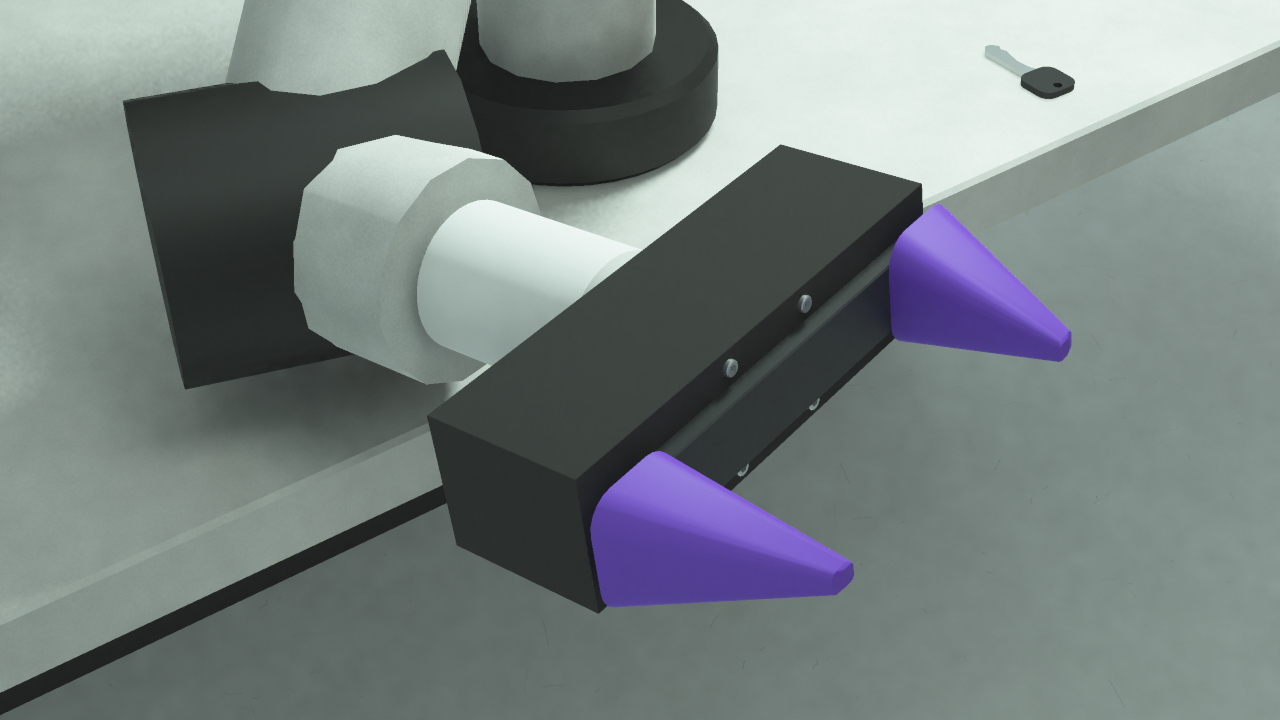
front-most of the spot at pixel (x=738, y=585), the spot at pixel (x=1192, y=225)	The spot at pixel (x=738, y=585)
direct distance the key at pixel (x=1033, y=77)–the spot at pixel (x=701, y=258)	33.5 cm
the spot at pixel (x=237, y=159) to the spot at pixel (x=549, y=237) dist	10.2 cm
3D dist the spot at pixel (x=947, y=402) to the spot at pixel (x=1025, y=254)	28.1 cm
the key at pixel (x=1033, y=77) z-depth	80.9 cm
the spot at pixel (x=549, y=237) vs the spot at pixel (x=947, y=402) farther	The spot at pixel (x=947, y=402)
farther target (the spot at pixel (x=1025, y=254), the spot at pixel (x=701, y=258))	The spot at pixel (x=1025, y=254)
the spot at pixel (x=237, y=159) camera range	56.8 cm
